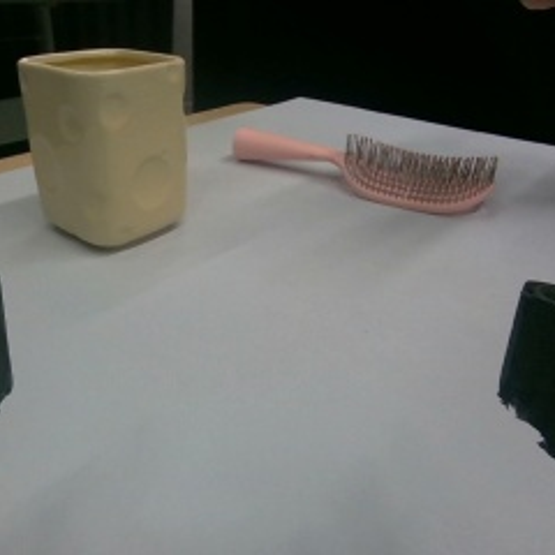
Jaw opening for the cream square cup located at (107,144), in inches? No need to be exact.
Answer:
4in
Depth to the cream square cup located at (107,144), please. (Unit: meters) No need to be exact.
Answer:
0.28m
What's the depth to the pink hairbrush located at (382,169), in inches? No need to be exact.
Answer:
16in
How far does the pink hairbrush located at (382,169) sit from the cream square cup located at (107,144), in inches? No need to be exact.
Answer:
10in
